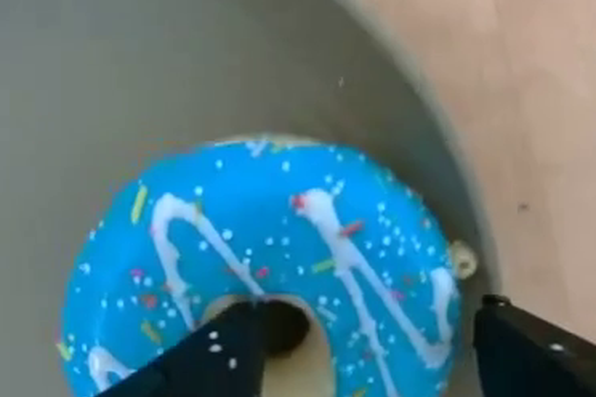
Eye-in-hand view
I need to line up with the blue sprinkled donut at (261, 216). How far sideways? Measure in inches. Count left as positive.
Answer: 0.8
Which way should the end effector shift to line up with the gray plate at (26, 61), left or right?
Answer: left
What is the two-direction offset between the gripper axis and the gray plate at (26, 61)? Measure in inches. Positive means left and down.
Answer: (2.9, -2.0)
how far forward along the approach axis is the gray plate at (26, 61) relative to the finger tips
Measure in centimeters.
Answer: 2.1
